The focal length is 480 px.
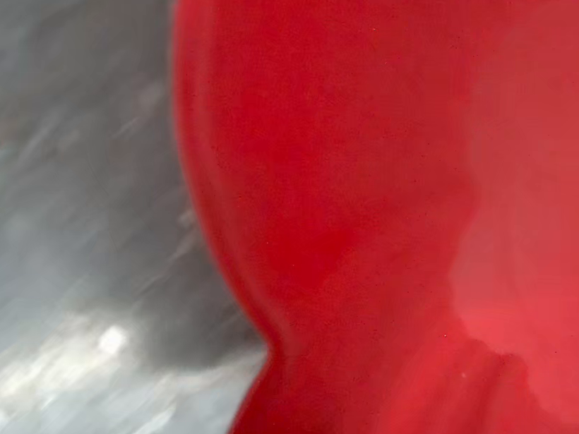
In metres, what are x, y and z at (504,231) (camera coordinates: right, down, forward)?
(0.049, 0.003, 0.110)

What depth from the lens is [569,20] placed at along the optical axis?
3.89 inches

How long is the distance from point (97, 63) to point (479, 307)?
0.10m

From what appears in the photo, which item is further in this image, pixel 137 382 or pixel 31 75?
pixel 137 382

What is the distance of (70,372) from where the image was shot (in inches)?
4.33

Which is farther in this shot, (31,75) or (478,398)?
(478,398)

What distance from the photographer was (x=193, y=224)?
10.4 centimetres

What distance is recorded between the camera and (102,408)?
0.11 meters

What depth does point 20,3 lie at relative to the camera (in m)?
0.09

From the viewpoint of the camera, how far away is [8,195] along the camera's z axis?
0.10 m

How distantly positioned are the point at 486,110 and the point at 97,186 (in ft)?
0.27

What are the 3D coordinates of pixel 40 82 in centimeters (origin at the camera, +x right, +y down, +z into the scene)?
(-4.8, -2.4, 9.0)

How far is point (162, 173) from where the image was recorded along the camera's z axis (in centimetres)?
10.0

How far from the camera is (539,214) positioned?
0.11m

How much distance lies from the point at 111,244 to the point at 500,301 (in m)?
0.09

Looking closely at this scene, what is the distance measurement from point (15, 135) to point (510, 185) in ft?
0.34

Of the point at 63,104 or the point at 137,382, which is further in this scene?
the point at 137,382

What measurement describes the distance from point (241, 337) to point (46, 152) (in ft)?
0.19

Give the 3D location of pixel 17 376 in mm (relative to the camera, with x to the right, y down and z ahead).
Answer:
(-62, 34, 108)

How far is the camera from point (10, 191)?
95 millimetres

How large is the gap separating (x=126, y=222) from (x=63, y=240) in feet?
0.04
